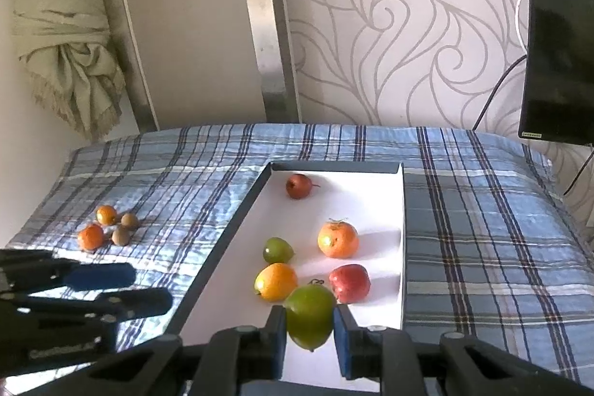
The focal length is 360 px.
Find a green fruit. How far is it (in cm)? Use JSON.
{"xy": [278, 250], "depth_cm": 35.0}
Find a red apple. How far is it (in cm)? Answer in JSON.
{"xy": [350, 283], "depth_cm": 29.4}
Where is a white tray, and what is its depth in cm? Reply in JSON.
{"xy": [366, 198], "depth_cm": 43.6}
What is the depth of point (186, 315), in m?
0.28
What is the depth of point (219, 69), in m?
0.67
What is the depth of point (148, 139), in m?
0.64
